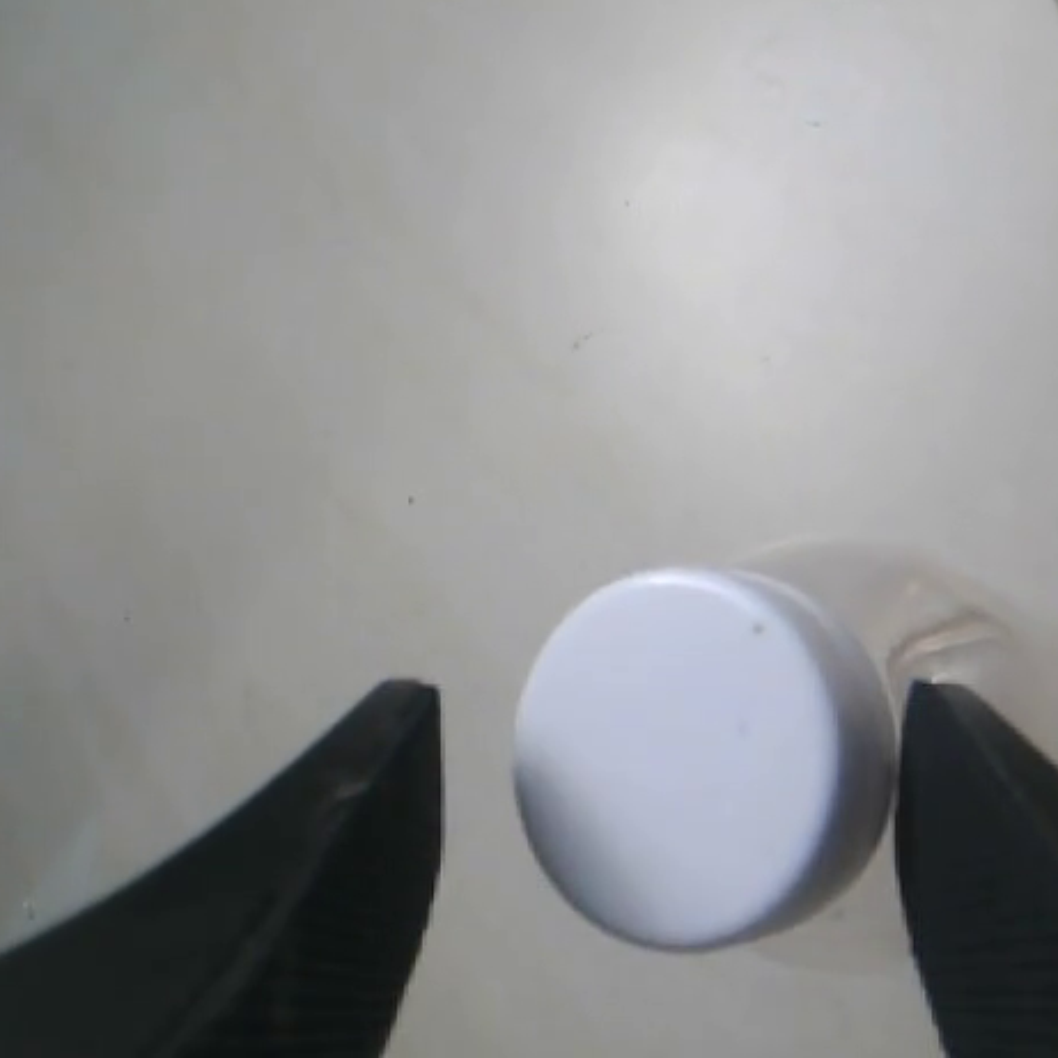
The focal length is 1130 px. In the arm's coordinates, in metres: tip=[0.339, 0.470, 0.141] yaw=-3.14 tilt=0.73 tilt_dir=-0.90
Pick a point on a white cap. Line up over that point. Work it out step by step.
White cap: pixel (698, 747)
Going straight down, the gripper lands at: (675, 760)
Gap right in the picture ≈ 0.007 m
Gap up in the picture ≈ 0.002 m
Picture right, in the arm's axes = (cos(yaw), sin(yaw)) = (cos(-3.14), sin(-3.14)) = (-1.000, -0.002)
Picture up, in the arm's axes = (-sin(yaw), cos(yaw)) = (0.002, -1.000)
Move = gap right · picture right + gap up · picture up = 0.007 · (-1.000, -0.002) + 0.002 · (0.002, -1.000) = (-0.007, -0.002) m
Goal = tip + move = (0.339, 0.470) + (-0.007, -0.002) = (0.332, 0.468) m
Length of the move = √((-0.007)² + (-0.002)²) = 0.007 m
Lined up before moving (within 0.02 m)? 0.007 < 0.02, so yes
